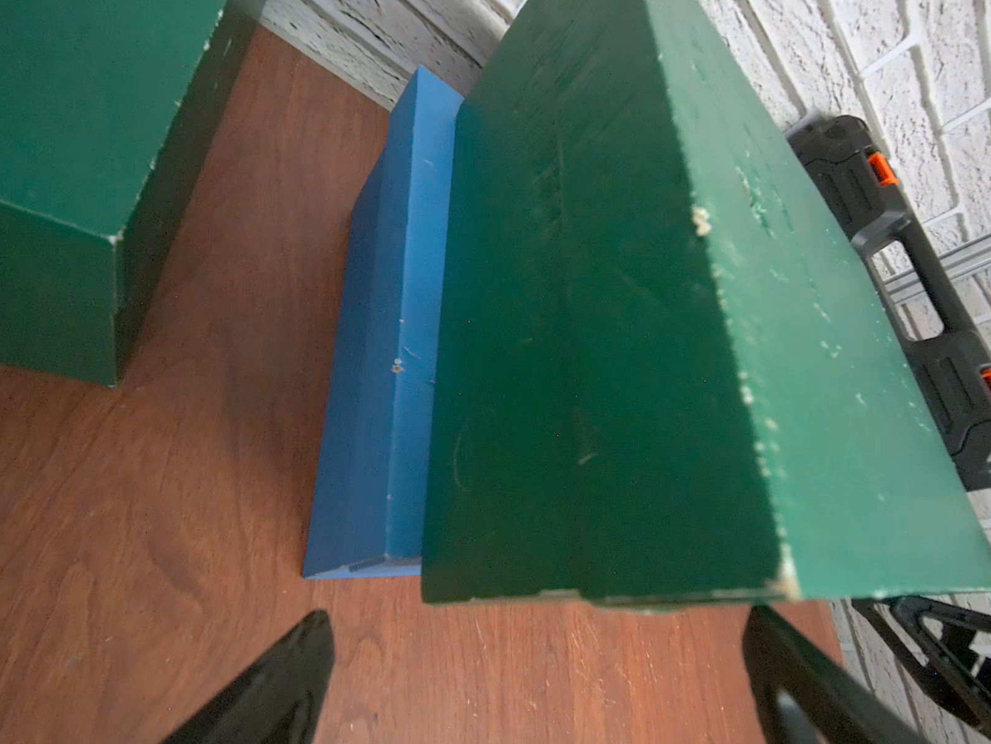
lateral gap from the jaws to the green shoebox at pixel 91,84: 139 millimetres to the left
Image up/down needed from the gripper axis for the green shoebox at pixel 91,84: up
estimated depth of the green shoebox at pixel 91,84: 128 millimetres
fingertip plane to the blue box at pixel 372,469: 70 millimetres
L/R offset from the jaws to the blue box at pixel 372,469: 68 millimetres to the left
